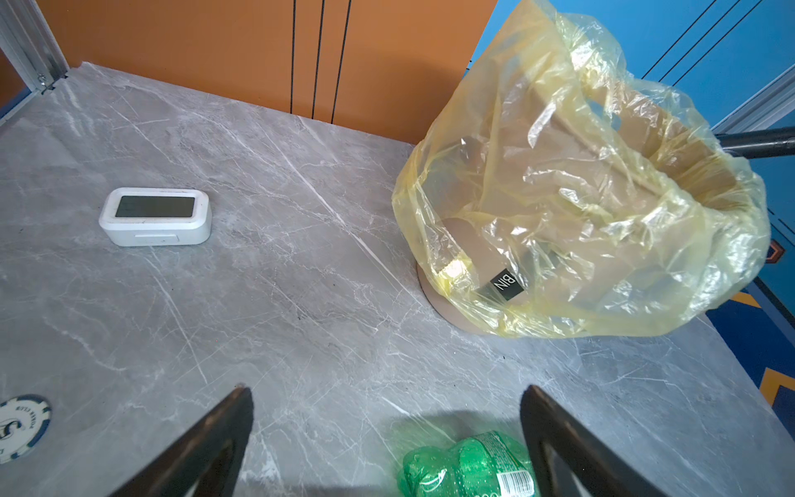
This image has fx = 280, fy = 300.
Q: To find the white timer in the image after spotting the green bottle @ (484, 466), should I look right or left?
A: left
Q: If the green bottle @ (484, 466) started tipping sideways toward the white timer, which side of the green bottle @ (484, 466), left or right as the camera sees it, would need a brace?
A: left
